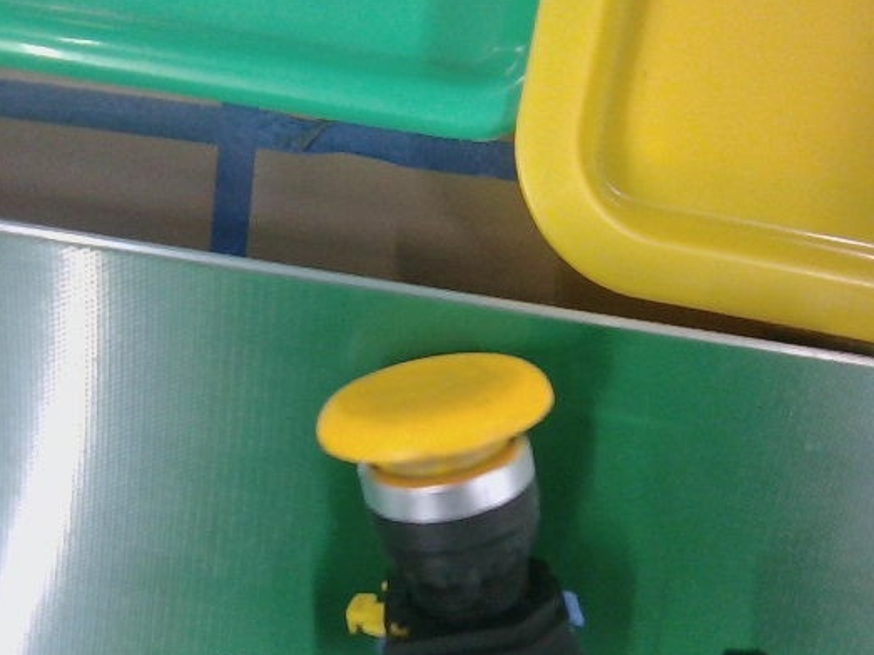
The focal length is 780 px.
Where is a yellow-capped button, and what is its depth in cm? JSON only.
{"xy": [437, 413], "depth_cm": 13.0}
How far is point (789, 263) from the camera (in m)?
0.185
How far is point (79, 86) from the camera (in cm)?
20.5
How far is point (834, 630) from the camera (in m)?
0.155
